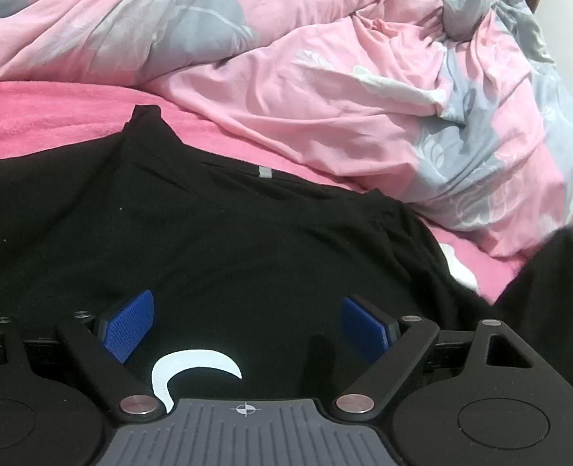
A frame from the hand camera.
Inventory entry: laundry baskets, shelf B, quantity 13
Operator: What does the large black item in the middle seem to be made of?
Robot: It seems to be made of soft fabric.
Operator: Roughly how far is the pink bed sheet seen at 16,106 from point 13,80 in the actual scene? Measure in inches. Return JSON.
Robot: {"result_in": 1.8}
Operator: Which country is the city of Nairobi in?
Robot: Nairobi is in Kenya.
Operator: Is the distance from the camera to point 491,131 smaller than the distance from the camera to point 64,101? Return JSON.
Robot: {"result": false}
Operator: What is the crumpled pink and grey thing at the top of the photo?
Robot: It looks like bedding, such as a patterned sheet or duvet cover.
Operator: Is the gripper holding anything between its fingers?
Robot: No, its fingers are open with nothing gripped between them, though they are close to the dark cloth.
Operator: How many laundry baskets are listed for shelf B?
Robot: 13 laundry baskets
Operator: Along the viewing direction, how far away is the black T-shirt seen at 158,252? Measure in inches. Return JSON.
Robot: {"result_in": 6.2}
